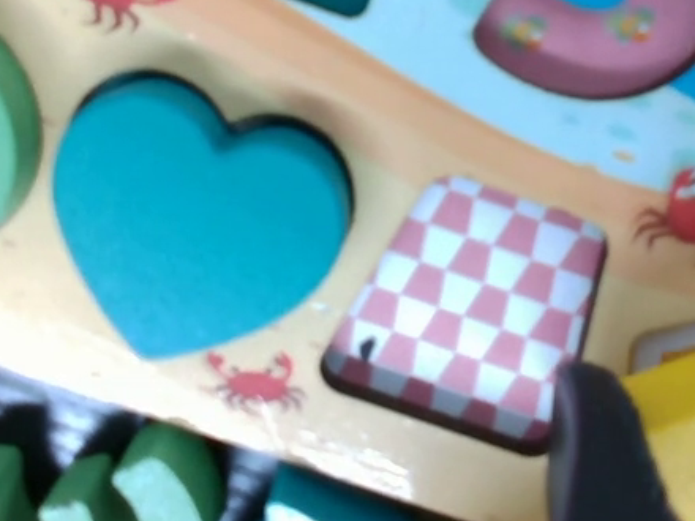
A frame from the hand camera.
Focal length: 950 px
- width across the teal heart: 1.2 inches.
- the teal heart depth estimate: 4.0 inches.
